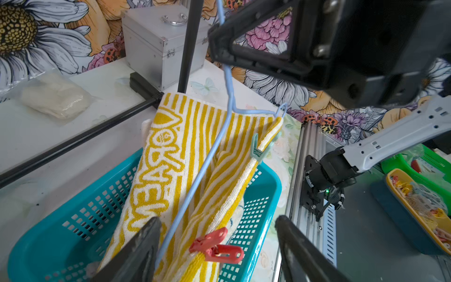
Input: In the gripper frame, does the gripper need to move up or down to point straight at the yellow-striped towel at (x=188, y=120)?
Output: Down.
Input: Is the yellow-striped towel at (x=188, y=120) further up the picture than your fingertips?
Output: Yes.
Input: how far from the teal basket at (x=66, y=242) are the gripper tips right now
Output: 27 cm.
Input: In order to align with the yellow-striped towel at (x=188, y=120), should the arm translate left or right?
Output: Left.
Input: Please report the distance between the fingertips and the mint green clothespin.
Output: 12 cm.
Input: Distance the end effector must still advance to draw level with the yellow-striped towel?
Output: 23 cm.
